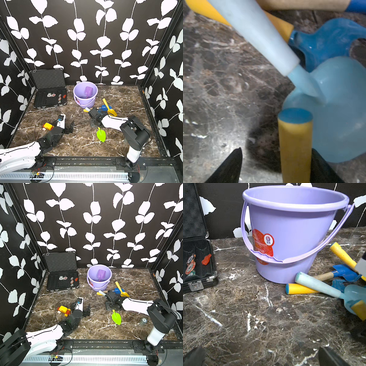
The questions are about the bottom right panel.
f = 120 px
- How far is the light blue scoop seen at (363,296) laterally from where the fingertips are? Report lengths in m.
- Right by 0.236 meters
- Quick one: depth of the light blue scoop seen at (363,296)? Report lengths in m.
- 0.270 meters
